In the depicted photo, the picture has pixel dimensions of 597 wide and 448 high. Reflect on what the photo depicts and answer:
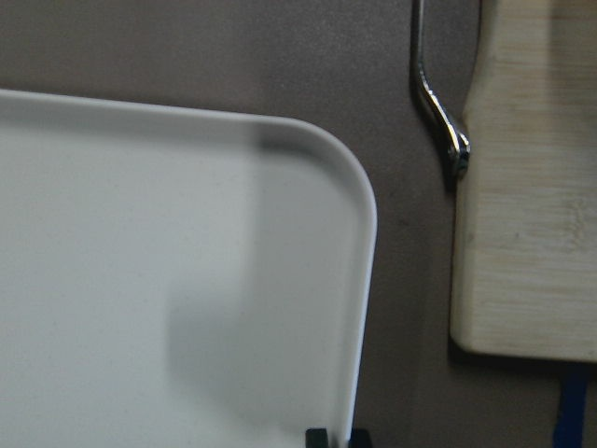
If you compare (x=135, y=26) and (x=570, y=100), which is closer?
(x=570, y=100)

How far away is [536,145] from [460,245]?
0.039m

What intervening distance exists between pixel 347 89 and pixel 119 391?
0.137 meters

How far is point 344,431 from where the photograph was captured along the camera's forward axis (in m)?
0.148

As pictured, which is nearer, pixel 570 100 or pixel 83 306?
pixel 570 100

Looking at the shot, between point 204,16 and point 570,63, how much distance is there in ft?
0.407

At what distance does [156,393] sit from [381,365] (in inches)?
3.26

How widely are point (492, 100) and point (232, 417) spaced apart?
141mm

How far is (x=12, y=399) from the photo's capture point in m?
0.162

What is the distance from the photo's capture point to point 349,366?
0.493 ft

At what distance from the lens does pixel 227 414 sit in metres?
0.157

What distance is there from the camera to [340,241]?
0.153m

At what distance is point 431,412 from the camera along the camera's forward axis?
0.150 metres

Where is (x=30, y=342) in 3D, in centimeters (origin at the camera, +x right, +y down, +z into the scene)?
(-10.1, 4.5, 16.1)

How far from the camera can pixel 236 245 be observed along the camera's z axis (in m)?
0.156

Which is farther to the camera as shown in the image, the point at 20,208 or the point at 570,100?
the point at 20,208

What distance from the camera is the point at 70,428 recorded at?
160 millimetres

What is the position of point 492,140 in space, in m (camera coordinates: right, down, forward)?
(0.062, -0.026, 0.138)

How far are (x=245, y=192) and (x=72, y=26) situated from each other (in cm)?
9.1

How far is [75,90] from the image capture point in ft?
0.524

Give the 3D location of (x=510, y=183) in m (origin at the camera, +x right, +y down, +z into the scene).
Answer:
(0.067, -0.012, 0.137)
